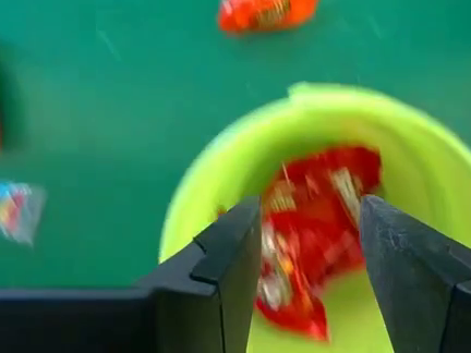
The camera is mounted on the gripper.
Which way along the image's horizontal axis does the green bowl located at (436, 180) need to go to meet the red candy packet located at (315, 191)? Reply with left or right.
Left
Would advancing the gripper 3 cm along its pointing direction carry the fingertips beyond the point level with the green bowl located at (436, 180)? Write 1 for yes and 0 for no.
0
